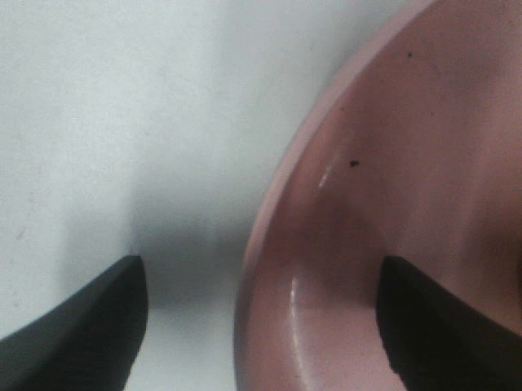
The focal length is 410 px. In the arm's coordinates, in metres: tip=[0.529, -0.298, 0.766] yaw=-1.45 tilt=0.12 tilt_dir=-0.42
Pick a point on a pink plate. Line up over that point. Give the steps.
Pink plate: at (285, 188)
Spot straight below the gripper: (261, 285)
Error right in the image ≈ 0.007 m
Error up in the image ≈ 0.029 m
Image right, in the arm's axes = (cos(yaw), sin(yaw)) = (cos(-1.45), sin(-1.45)) = (0.121, -0.993)
Image up, in the arm's axes = (-sin(yaw), cos(yaw)) = (0.993, 0.121)
Move = error right × image right + error up × image up = 0.007 × (0.121, -0.993) + 0.029 × (0.993, 0.121) = (0.030, -0.003) m
New position = tip + move = (0.529, -0.298) + (0.030, -0.003) = (0.559, -0.301) m
Distance to move = √(0.030² + (-0.003)²) = 0.030 m
Already lined up (within 0.02 m)? 0.030 ≥ 0.02, so no
